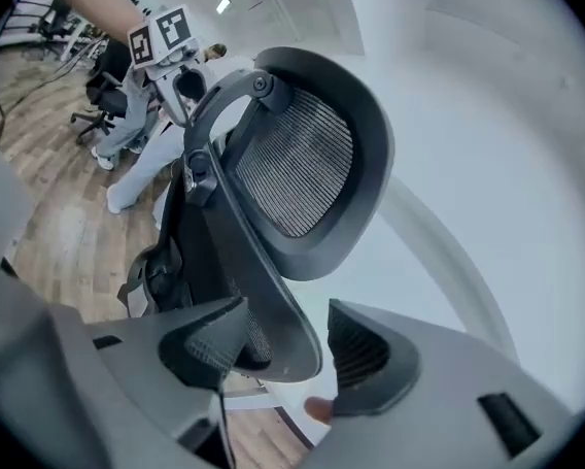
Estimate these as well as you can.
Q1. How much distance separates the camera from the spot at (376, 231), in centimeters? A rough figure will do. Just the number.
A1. 86

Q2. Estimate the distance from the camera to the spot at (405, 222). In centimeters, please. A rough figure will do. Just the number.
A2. 80

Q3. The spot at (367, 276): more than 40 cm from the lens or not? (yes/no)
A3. Yes.

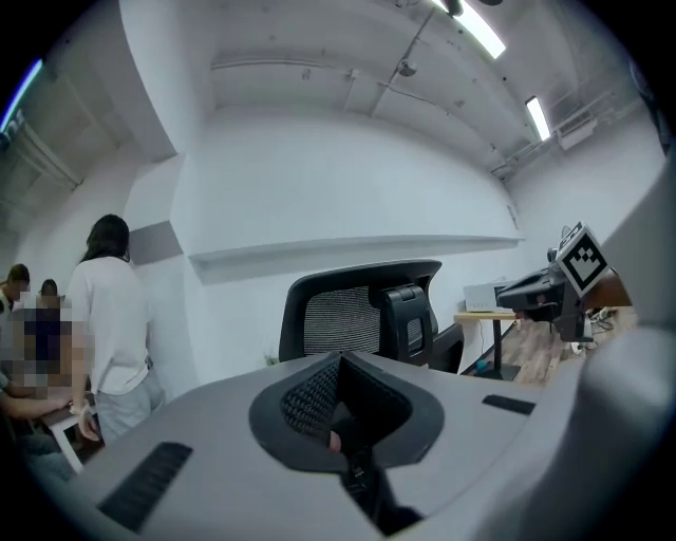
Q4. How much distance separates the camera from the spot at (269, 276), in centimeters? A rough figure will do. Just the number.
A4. 101

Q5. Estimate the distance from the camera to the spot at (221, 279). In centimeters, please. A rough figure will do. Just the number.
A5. 91

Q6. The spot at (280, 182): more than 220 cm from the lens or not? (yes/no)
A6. No.

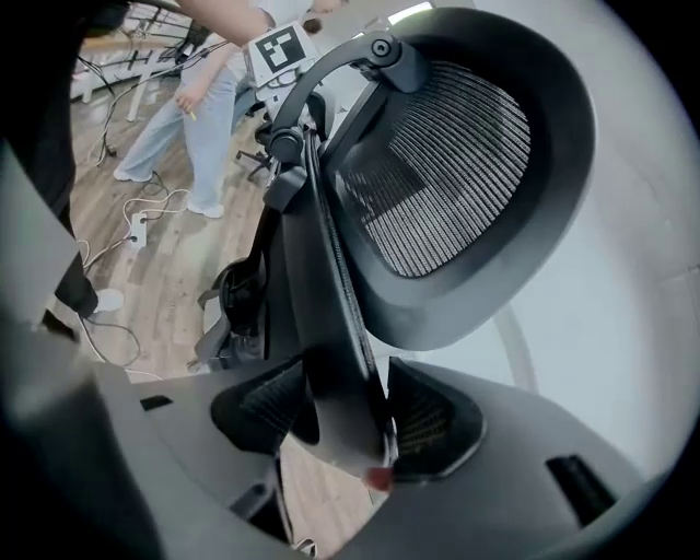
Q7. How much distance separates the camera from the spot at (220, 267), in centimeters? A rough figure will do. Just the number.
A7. 96

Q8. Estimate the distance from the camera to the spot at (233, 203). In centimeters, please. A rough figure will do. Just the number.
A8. 125

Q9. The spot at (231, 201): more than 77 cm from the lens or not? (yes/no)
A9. Yes.

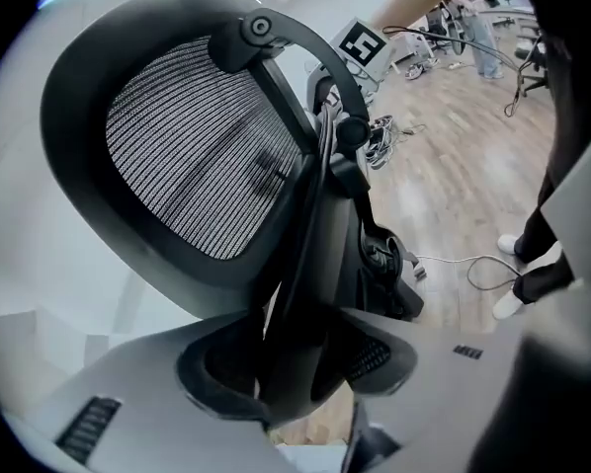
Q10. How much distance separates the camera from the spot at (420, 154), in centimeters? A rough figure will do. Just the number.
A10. 106

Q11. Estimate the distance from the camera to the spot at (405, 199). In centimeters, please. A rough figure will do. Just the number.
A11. 106

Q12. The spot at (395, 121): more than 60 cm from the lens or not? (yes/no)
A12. Yes.

